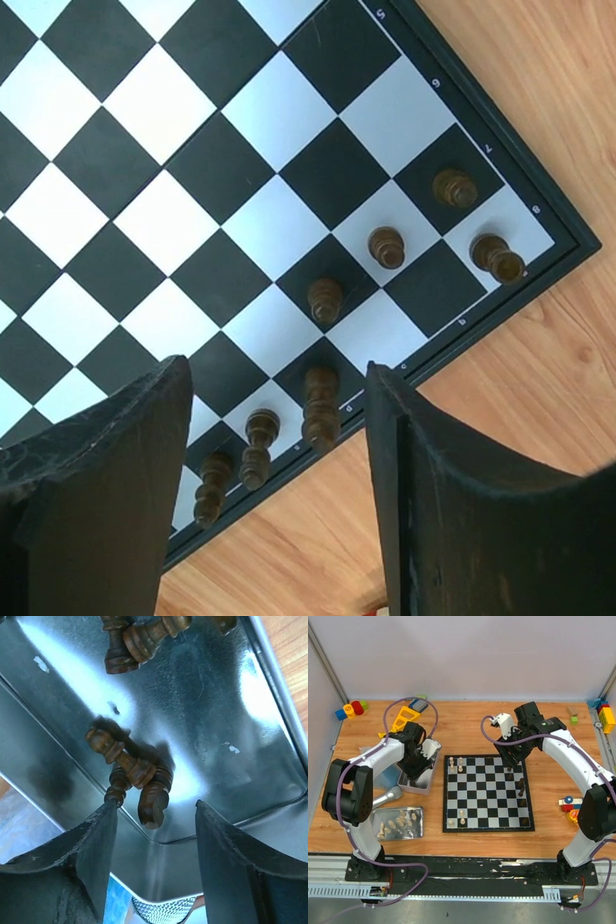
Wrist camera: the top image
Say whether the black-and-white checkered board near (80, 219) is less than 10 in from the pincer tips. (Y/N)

Y.

